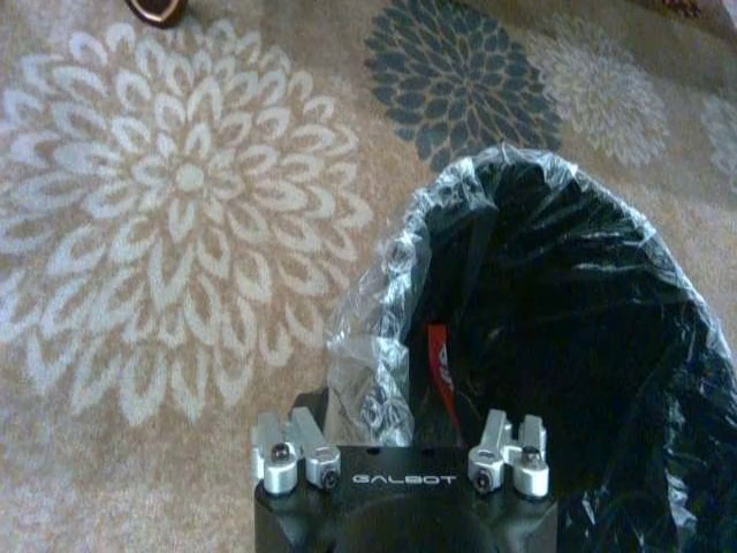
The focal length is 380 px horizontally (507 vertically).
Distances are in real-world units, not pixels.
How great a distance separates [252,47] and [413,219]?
0.47 metres

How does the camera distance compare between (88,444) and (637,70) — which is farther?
(637,70)

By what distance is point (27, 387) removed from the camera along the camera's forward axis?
0.33 meters

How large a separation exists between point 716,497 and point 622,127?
2.242 ft

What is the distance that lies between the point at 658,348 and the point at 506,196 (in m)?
0.13

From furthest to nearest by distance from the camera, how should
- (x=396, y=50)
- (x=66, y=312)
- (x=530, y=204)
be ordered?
(x=396, y=50), (x=66, y=312), (x=530, y=204)

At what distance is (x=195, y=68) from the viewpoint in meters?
0.50

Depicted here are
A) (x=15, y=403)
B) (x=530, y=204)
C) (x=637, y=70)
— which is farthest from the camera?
(x=637, y=70)

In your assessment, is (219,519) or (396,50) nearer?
(219,519)

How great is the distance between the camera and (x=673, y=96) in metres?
0.83

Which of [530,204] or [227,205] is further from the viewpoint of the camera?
[227,205]

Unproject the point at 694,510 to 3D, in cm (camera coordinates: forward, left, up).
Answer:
(21.4, -18.8, -10.2)

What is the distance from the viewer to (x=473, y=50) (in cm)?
68.9

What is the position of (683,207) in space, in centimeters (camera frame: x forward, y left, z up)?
(69.0, -58.5, 9.8)

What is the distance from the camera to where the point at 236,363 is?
38.6 cm

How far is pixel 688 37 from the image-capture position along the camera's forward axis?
37.53 inches

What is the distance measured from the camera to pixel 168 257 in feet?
1.33

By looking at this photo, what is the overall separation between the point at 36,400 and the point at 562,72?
0.89m

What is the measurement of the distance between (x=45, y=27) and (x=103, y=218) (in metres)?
0.23

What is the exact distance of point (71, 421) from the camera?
0.33m

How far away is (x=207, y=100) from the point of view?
490 millimetres

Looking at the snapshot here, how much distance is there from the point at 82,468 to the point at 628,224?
1.491ft

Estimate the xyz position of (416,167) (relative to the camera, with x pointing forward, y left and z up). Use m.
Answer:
(0.548, -0.064, 0.122)
